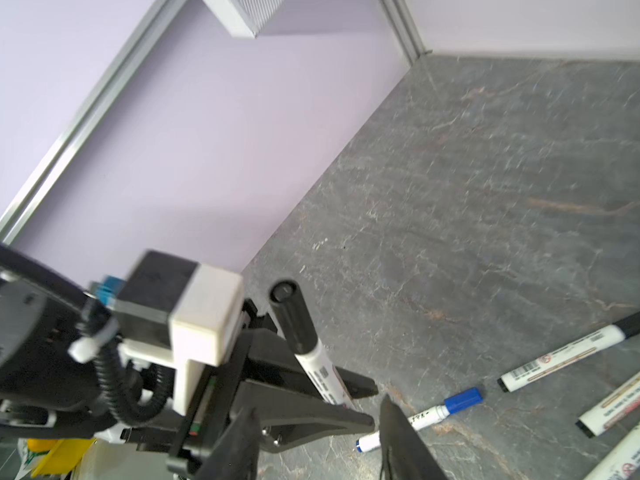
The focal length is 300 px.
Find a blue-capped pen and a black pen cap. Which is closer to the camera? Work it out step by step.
Blue-capped pen: at (465, 399), depth ≈ 29.1 cm
Black pen cap: at (289, 308), depth ≈ 11.6 cm
Depths: 11.6 < 29.1
Closer: black pen cap
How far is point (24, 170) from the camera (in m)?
0.49
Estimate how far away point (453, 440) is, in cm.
29.2
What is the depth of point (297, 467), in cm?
38.5
